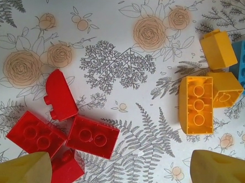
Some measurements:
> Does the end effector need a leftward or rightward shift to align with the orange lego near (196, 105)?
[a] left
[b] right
[b] right
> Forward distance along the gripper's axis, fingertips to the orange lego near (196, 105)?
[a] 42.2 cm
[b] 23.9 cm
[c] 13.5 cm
[c] 13.5 cm
